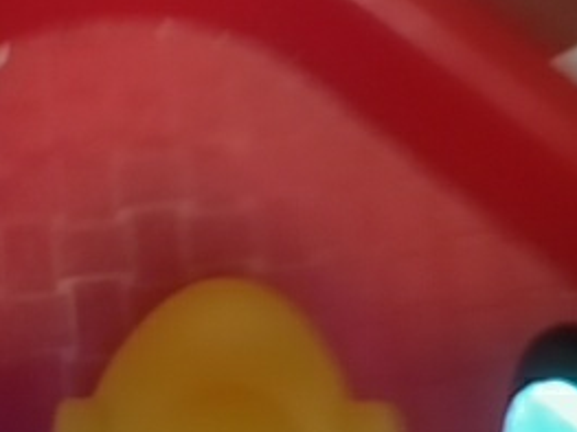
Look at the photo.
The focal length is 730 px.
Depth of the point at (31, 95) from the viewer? 93 millimetres
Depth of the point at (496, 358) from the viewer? 99 millimetres
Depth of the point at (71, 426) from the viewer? 78 millimetres
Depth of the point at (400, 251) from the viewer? 98 millimetres
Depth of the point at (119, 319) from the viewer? 91 millimetres
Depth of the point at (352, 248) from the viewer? 97 millimetres
